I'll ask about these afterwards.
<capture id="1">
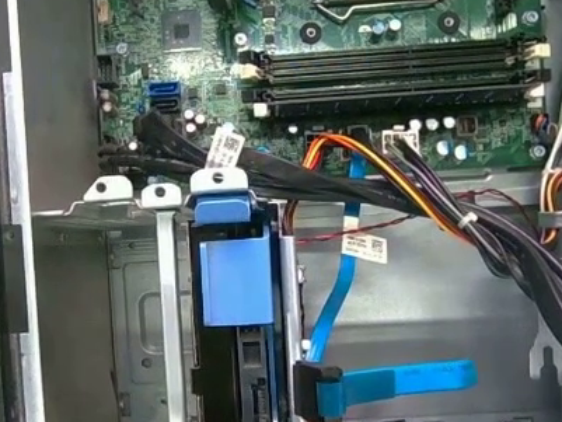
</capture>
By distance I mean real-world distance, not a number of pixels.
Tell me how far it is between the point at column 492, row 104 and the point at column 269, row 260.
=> Approximately 7.9 in
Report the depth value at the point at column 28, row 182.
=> Approximately 6.3 in
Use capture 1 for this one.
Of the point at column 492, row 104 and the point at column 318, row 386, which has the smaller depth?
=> The point at column 318, row 386
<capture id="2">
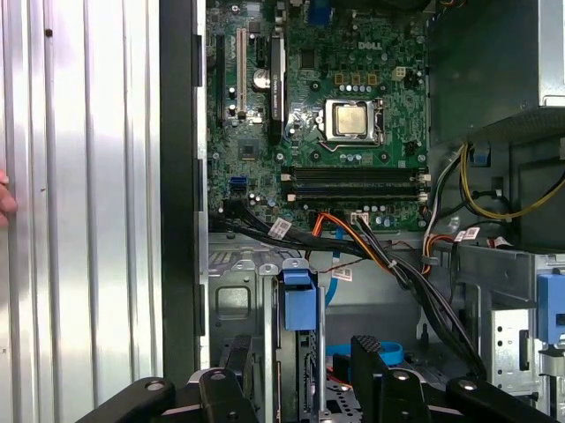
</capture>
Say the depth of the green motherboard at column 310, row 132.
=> Approximately 14.7 in
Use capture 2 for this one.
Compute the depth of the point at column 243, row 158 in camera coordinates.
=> Approximately 14.4 in
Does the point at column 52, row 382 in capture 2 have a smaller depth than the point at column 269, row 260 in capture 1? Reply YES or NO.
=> NO
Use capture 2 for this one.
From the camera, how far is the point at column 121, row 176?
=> Approximately 14.6 in
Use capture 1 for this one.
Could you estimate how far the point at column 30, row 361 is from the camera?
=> Approximately 6.1 in
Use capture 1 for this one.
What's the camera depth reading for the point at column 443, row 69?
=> Approximately 12.2 in
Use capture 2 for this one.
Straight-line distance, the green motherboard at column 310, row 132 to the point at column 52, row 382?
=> Approximately 14.9 in
